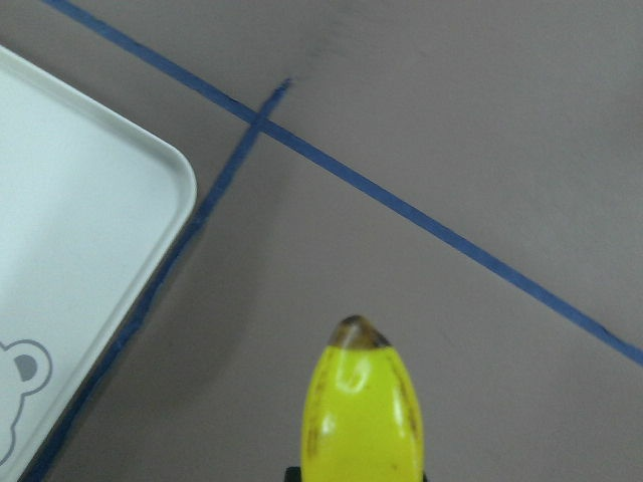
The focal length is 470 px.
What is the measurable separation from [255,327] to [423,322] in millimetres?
118

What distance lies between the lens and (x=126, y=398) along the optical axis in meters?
0.31

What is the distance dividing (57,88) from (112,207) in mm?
90

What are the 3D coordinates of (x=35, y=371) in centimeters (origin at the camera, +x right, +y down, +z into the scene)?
(-18.5, 8.2, 30.1)

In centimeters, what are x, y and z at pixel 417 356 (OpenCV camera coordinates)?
(6.7, 8.0, 32.9)

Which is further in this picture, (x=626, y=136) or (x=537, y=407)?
(x=626, y=136)

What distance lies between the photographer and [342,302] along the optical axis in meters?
0.33

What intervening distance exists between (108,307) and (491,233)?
0.896 feet

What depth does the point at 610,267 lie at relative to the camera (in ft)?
1.15

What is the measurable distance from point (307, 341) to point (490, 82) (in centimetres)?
23.7

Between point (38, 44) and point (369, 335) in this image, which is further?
point (38, 44)

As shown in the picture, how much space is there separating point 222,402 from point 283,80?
0.23m

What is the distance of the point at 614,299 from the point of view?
0.35m

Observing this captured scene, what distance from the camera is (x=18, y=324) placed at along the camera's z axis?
0.994 ft

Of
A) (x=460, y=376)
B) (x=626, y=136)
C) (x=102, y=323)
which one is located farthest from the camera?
(x=626, y=136)

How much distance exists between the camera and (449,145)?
1.138 ft

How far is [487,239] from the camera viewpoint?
13.49 inches

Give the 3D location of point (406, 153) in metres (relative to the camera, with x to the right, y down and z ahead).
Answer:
(0.062, -0.066, 0.343)

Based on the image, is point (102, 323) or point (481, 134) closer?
point (102, 323)

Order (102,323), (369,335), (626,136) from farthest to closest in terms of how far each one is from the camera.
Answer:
(626,136), (102,323), (369,335)

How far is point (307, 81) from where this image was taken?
341 millimetres

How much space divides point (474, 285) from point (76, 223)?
279 mm

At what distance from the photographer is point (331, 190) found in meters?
0.34
